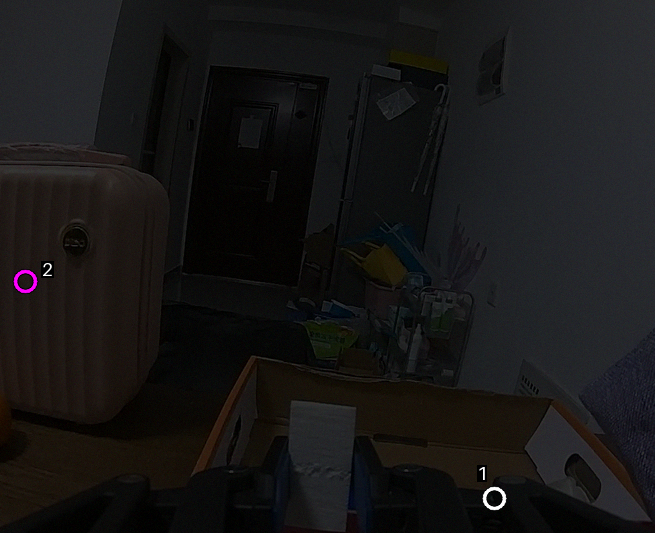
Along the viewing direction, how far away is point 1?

0.089 m

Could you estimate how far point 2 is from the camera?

0.346 m

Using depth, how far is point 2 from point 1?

0.389 m

